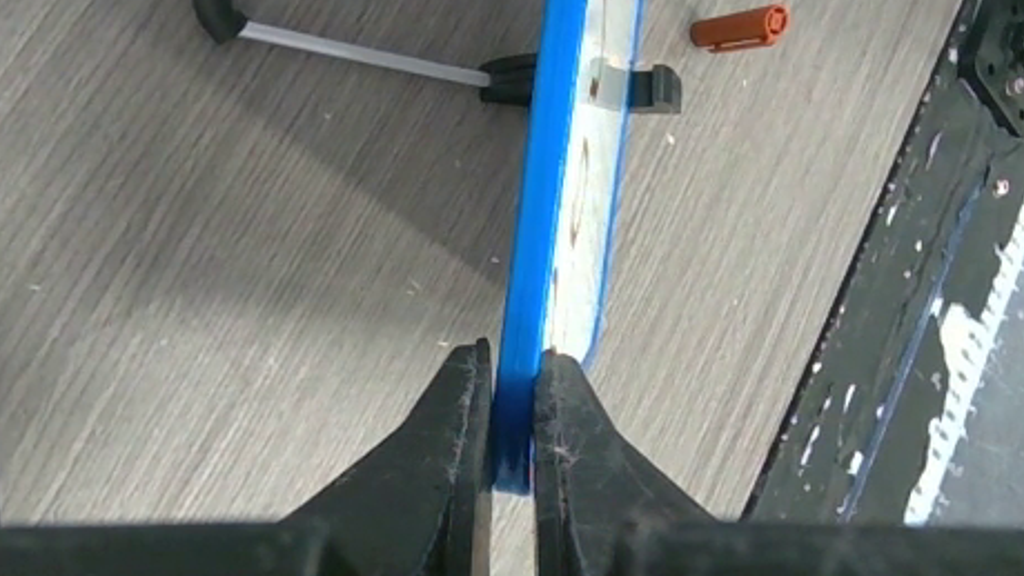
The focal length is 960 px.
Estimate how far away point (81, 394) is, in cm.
26.2
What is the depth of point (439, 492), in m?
0.09
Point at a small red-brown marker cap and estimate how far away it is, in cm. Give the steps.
Position in the image: (735, 32)
Edges: (692, 42), (788, 21)
Span in the image = sqrt((788 - 692)^2 + (42 - 21)^2) = 98 px
True span: about 4.0 cm
Distance from the camera = focal length * true span / span in the image = 960 * 4.0 / 98 = 39.2 cm
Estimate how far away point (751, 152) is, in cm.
41.2
